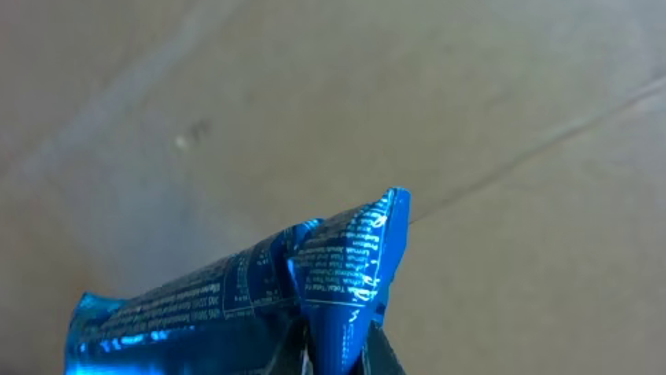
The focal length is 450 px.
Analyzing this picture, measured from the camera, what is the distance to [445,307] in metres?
0.24

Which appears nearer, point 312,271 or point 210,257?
point 312,271

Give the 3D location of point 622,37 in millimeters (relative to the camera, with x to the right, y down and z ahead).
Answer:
(122, -63, 185)

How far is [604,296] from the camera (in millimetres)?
223

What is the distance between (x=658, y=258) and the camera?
8.41 inches

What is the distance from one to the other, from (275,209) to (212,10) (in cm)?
10.1

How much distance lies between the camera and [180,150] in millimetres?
229

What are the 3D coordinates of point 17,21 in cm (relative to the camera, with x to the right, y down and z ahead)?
(-15.6, -8.2, 21.7)

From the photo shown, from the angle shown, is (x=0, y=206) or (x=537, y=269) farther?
(x=0, y=206)

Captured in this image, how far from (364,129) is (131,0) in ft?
0.41

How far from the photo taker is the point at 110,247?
0.834ft

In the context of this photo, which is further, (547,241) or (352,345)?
(547,241)

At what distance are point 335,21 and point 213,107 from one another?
7.3 cm

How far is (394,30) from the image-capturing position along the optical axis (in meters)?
0.20

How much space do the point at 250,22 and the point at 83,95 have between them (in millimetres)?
97

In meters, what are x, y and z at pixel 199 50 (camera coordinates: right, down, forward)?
(-0.063, -0.065, 0.210)

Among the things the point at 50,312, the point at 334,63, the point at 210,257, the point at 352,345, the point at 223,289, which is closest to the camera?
the point at 352,345

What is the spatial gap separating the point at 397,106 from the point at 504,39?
5.4 centimetres

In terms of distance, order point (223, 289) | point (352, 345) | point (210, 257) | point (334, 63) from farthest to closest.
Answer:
1. point (210, 257)
2. point (334, 63)
3. point (223, 289)
4. point (352, 345)

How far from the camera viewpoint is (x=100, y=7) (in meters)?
0.21

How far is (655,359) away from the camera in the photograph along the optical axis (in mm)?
230

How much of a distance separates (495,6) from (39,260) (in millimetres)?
283

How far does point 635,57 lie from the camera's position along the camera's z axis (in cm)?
18.7
